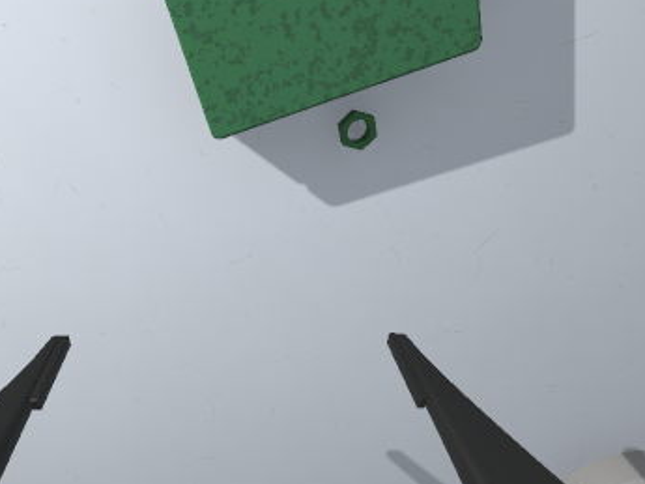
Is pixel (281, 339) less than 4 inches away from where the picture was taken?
No.
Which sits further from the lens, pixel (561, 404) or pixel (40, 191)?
Pixel (561, 404).
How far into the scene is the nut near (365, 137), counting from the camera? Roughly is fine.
8 inches.
